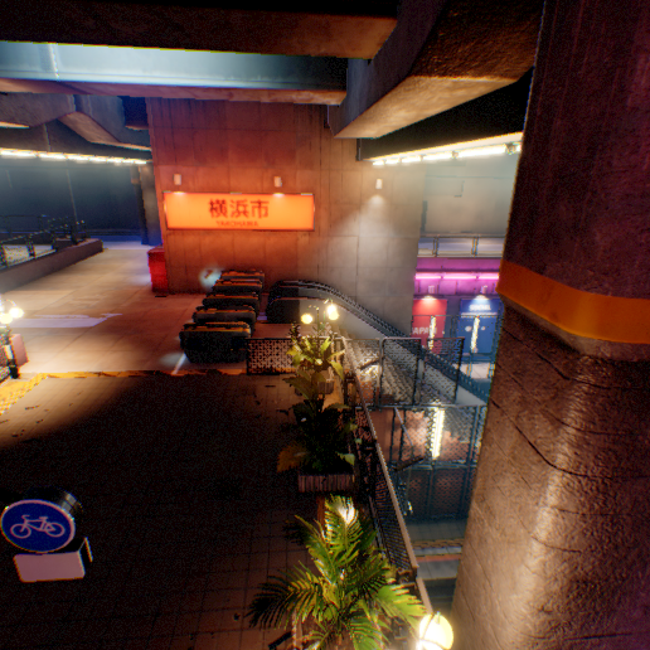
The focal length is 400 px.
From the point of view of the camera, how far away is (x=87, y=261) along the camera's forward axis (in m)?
26.4

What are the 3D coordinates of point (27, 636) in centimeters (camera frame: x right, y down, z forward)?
(-382, 400, 525)

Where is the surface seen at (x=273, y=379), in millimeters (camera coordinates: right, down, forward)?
(-1476, 1596, 11773)

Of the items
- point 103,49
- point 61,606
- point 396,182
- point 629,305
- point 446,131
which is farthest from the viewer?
point 396,182

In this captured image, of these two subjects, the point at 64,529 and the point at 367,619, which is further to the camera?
the point at 367,619

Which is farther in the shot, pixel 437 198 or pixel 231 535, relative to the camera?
pixel 437 198

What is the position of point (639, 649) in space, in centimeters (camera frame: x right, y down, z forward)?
(321, 331, 408)

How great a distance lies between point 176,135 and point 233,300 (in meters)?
7.93

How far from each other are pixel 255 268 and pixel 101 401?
10.6 meters

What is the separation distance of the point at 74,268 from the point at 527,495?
27100 mm

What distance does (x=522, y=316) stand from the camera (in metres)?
3.71

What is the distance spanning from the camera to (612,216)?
2567 millimetres

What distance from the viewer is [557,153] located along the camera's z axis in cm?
301

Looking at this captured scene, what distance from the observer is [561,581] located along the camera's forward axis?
12.0ft

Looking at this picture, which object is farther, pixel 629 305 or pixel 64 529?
pixel 64 529

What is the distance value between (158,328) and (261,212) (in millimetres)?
7060

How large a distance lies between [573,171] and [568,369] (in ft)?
4.81

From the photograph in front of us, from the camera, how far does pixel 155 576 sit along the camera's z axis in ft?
19.8

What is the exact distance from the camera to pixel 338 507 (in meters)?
4.04

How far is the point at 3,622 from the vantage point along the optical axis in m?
5.41

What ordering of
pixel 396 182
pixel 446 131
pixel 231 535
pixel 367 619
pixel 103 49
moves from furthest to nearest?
pixel 396 182
pixel 103 49
pixel 446 131
pixel 231 535
pixel 367 619

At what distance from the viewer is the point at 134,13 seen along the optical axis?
18.2 ft

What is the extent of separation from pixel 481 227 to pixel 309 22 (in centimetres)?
4378
